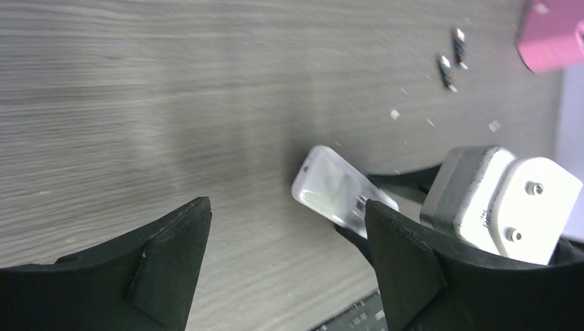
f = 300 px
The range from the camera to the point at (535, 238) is 11.1cm.
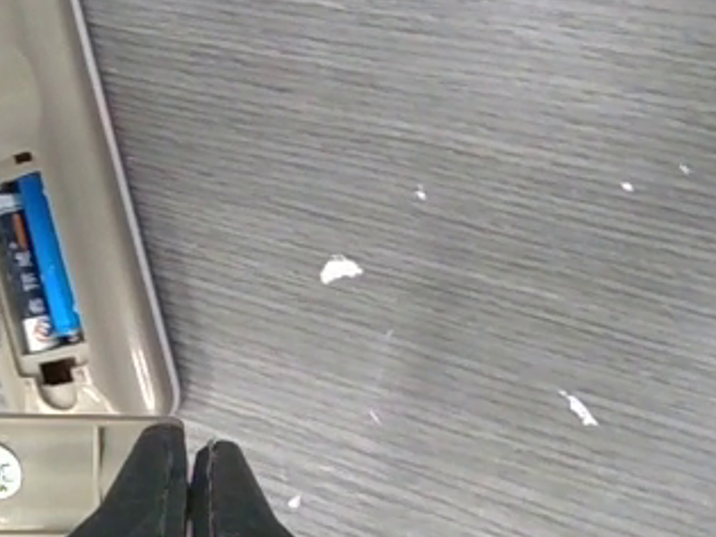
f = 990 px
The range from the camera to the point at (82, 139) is 24.2cm.
